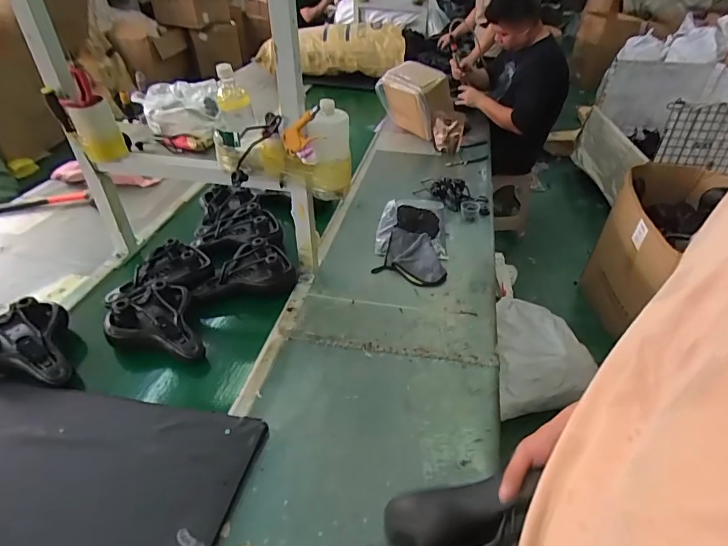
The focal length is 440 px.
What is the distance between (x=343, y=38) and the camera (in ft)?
7.574

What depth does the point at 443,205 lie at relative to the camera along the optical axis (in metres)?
1.466

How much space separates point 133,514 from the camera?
2.474ft

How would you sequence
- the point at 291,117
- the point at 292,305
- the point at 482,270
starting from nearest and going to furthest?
1. the point at 291,117
2. the point at 292,305
3. the point at 482,270

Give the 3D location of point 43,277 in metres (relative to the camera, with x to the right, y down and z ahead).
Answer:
(-0.810, 0.008, 1.216)

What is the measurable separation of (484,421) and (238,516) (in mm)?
464

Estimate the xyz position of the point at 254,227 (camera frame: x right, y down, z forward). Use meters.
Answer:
(-0.305, -0.133, 1.284)

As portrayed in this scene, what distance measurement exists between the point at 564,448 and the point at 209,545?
601 millimetres

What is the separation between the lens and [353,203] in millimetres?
1500

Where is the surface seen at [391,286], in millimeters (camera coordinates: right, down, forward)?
(78, 34, 1171)

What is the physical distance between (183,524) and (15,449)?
34.5 centimetres

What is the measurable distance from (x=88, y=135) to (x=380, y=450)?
944mm

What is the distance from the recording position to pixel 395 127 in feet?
6.621

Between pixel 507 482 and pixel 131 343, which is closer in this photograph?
pixel 507 482

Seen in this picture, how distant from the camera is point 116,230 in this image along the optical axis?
1263 millimetres

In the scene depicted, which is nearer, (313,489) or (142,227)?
(313,489)

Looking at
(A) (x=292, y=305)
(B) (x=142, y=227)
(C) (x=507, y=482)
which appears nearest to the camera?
(C) (x=507, y=482)

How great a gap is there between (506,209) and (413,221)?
1443 mm

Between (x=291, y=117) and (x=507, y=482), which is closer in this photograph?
(x=507, y=482)

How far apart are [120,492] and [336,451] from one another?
35.2 cm

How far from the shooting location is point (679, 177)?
5.801ft

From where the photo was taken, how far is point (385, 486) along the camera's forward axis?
0.776m

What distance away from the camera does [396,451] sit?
2.690 ft
